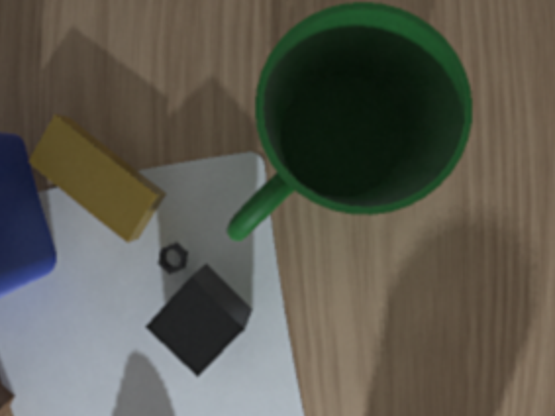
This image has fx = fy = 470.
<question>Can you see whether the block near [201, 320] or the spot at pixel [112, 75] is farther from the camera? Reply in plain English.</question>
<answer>For the block near [201, 320] versus the spot at pixel [112, 75], the deeper object is the spot at pixel [112, 75].</answer>
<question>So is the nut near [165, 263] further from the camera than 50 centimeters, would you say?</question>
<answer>no</answer>
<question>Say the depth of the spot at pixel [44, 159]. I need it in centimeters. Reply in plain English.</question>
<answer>The camera is separated from the spot at pixel [44, 159] by 26.5 centimeters.</answer>
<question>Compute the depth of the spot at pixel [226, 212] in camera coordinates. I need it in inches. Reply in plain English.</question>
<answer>The range from the camera to the spot at pixel [226, 212] is 11.1 inches.</answer>
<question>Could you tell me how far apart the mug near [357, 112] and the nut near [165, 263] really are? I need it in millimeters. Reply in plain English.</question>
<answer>Measured in 3D, the distance from the mug near [357, 112] to the nut near [165, 263] is 144 millimeters.</answer>
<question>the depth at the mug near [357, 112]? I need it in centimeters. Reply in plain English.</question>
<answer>The mug near [357, 112] has a depth from the camera of 26.9 centimeters.</answer>
